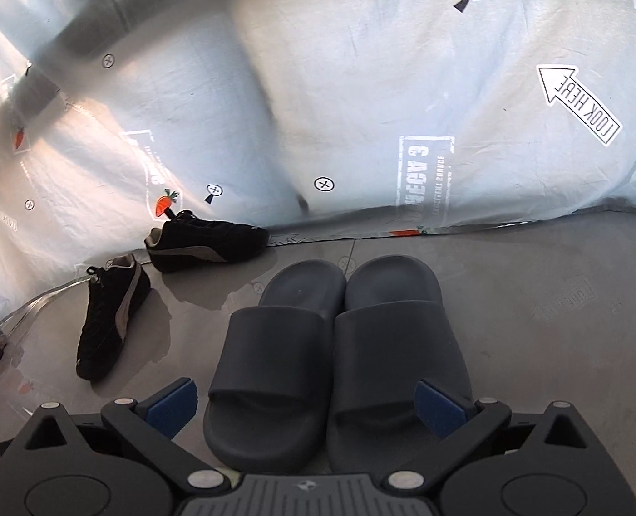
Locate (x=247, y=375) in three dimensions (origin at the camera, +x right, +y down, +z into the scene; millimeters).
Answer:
(-56, 92, 255)

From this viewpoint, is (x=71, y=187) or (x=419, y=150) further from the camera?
(x=71, y=187)

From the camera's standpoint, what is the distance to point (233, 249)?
21.06 inches

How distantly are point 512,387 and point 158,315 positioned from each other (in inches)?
18.94

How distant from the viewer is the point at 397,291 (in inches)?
13.03

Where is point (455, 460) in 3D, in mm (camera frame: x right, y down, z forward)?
(30, 41, 58)

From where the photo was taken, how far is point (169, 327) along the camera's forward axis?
1.463ft

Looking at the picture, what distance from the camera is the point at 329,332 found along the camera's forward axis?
289 millimetres

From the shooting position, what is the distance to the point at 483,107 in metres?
0.392

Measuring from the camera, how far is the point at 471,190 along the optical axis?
0.455 m

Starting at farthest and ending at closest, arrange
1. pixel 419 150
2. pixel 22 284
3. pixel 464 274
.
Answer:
pixel 22 284 → pixel 419 150 → pixel 464 274

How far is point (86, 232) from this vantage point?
70.3 cm

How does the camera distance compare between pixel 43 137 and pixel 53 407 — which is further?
pixel 43 137

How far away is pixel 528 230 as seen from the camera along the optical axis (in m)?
0.410

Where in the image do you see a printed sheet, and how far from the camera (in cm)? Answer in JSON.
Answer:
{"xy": [352, 108], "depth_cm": 44.0}

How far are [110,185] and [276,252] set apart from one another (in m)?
0.410

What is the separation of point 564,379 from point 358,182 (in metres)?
0.386

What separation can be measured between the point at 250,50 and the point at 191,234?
309 millimetres
